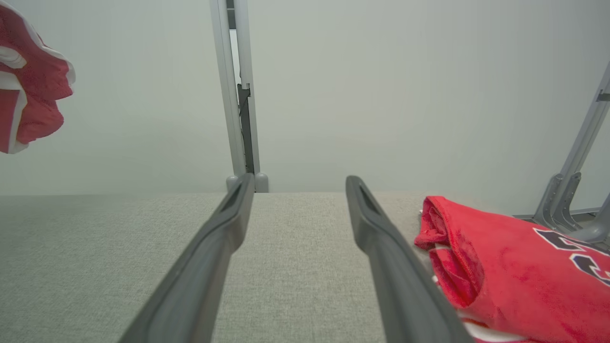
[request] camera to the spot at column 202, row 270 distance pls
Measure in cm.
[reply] Roughly 6.4 cm.
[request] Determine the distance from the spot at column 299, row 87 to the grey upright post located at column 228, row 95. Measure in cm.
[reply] Roughly 19.2 cm in a straight line.
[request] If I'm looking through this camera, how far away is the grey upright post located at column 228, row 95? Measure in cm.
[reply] I'd say 60.9 cm.
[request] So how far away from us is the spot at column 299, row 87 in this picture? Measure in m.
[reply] It's 0.609 m away.
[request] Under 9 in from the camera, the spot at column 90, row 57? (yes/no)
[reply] no
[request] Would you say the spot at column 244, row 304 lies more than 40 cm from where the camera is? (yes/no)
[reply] no
